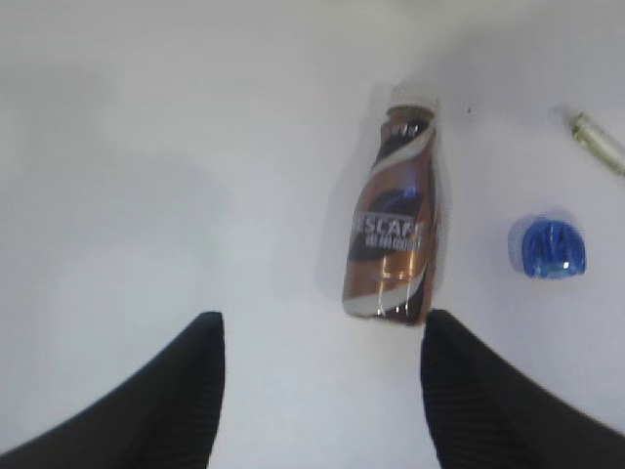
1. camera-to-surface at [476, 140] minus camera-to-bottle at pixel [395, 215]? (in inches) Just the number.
2.0
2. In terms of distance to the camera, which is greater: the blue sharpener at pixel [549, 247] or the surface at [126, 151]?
surface at [126, 151]
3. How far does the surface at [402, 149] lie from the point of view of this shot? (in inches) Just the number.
12.4
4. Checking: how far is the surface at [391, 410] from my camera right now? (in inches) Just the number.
13.8
